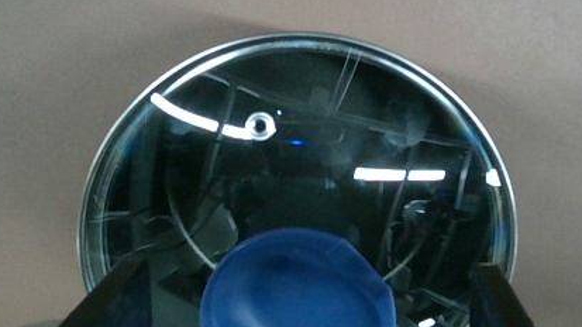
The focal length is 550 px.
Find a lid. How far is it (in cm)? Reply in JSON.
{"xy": [274, 131], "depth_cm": 23.6}
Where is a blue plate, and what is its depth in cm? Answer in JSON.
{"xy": [299, 306], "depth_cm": 16.9}
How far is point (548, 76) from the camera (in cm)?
29.5
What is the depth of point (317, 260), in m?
0.170
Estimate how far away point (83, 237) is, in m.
0.208
